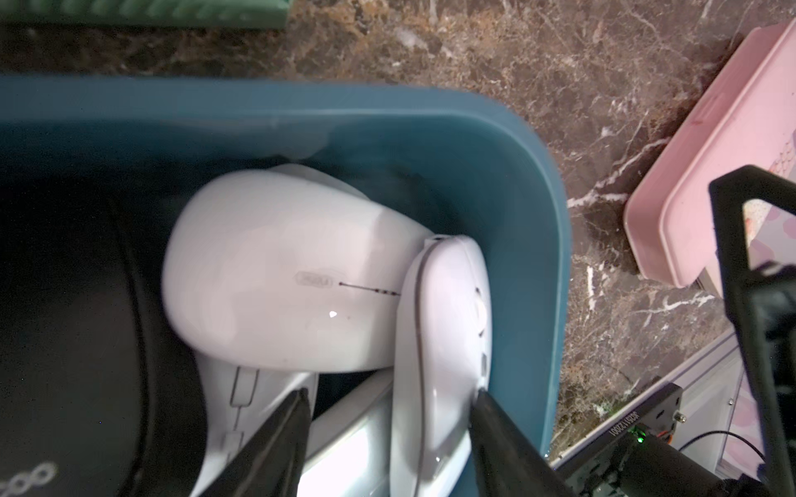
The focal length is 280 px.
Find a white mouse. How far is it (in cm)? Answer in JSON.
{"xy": [443, 334], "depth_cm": 8.0}
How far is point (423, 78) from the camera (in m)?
0.126
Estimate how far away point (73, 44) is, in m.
0.080
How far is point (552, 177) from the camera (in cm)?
8.1
